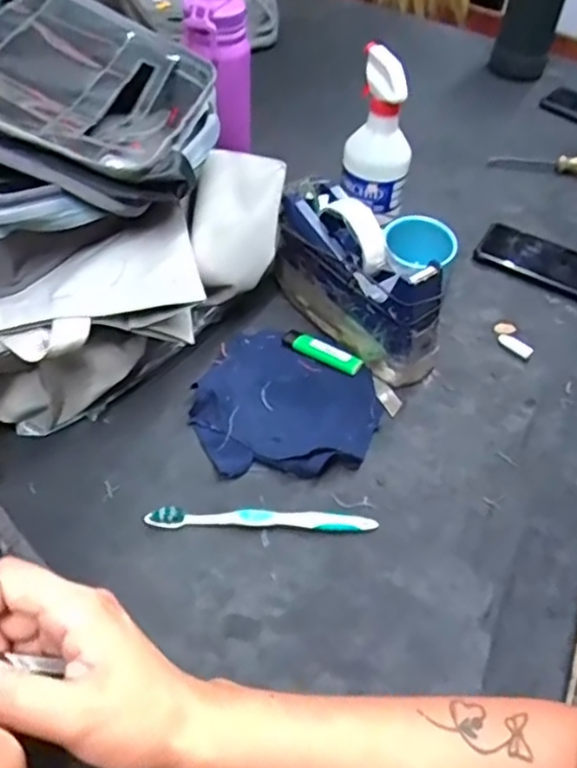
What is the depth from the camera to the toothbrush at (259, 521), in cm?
50.9
